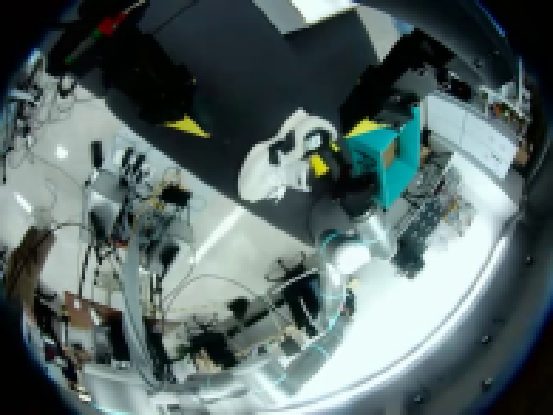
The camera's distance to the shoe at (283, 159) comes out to forty-three centimetres.
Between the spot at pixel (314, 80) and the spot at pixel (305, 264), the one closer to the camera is the spot at pixel (314, 80).
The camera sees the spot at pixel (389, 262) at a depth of two hundred fifty-four centimetres.
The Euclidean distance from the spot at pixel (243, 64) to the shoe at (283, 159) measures twenty-five centimetres.
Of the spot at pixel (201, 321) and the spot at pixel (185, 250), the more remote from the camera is the spot at pixel (201, 321).
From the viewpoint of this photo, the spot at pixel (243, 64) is thirty-one centimetres away.
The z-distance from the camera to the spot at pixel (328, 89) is forty-three centimetres.
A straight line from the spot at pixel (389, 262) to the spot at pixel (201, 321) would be three hundred forty-five centimetres long.
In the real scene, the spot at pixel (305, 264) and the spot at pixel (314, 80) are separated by two hundred eighty-four centimetres, point to point.
